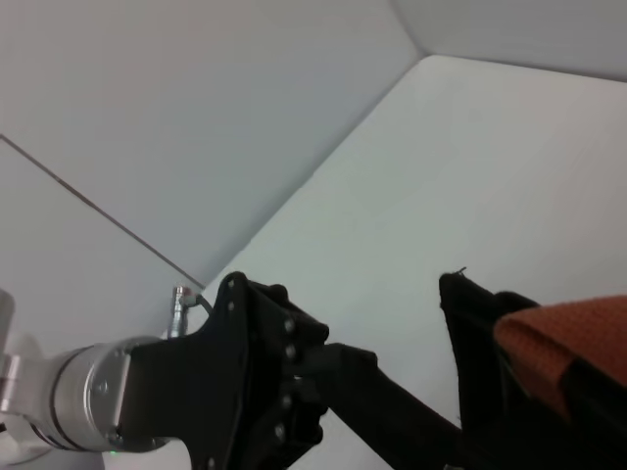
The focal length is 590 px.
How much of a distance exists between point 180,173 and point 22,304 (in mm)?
213

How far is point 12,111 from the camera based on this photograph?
55.4cm

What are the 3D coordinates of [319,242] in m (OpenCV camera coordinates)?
(0.000, 0.006, 0.625)

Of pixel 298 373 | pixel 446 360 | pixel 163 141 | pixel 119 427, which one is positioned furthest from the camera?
pixel 163 141

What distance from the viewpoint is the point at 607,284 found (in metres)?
0.39

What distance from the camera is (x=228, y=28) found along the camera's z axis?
2.041 ft

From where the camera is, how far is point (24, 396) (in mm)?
283

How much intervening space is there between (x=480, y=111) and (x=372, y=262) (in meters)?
0.19

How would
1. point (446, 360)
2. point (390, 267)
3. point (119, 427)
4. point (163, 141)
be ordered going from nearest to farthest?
point (119, 427)
point (446, 360)
point (390, 267)
point (163, 141)

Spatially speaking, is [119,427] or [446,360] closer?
[119,427]

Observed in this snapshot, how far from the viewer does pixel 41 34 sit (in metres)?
0.54

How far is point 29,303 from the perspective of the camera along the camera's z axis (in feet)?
2.06

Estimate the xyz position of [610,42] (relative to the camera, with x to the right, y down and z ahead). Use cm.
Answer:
(22.8, -15.3, 47.1)

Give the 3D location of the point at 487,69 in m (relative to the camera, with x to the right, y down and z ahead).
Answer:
(0.176, -0.177, 0.629)

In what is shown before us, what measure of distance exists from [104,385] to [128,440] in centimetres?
2.7

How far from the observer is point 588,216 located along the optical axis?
1.419ft

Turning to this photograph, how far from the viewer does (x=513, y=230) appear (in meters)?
0.47

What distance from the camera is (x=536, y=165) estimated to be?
1.630 ft

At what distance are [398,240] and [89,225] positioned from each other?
325 mm

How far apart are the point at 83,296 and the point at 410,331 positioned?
37.7cm

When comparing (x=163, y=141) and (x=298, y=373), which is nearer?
(x=298, y=373)

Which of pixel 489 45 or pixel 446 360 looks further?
pixel 489 45

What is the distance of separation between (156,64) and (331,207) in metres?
0.23
